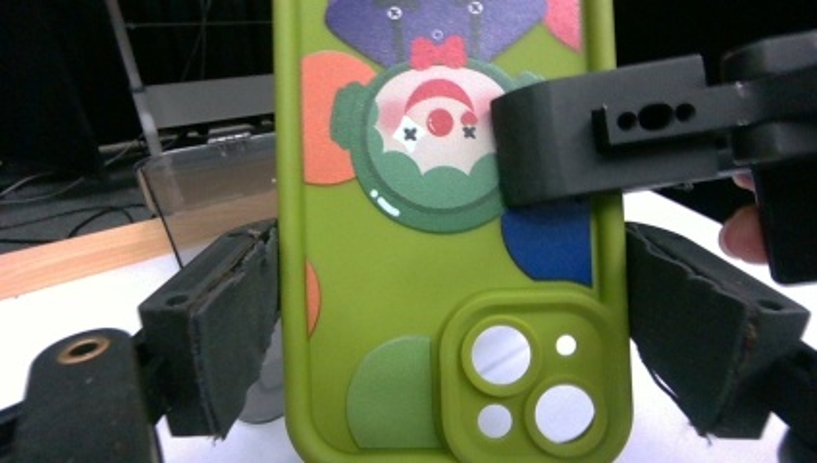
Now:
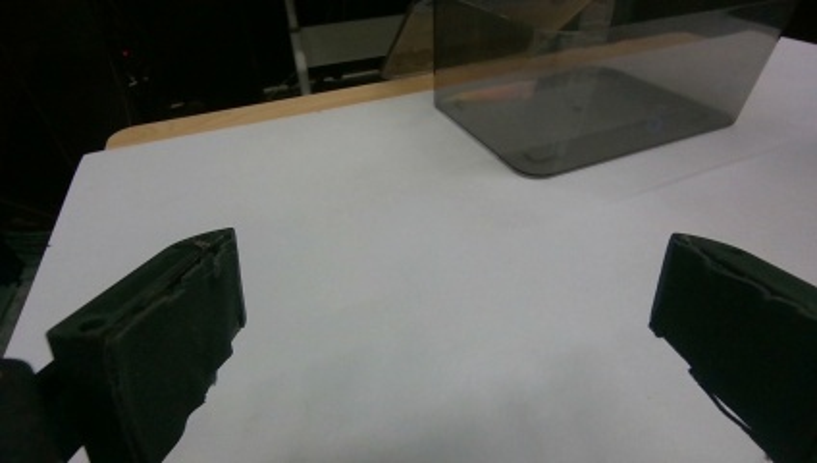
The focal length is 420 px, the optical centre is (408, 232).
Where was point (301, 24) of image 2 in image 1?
[147, 82]
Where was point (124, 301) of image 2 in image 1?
on the gripper
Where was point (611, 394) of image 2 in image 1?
out of view
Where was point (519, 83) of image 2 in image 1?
hidden
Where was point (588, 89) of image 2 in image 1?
hidden
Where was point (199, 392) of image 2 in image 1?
on the gripper
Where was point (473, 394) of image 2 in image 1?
out of view
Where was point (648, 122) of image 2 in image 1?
hidden
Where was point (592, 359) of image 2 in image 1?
out of view
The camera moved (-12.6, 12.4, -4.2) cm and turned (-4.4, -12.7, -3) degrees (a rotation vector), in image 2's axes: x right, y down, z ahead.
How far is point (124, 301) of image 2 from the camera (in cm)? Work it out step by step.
Match in image 1: it moves with the camera, so can't triangulate
Estimated depth ≈ 6.1 cm
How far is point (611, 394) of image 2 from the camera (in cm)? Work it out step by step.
Match in image 1: out of view, so can't triangulate
Estimated depth ≈ 17.4 cm
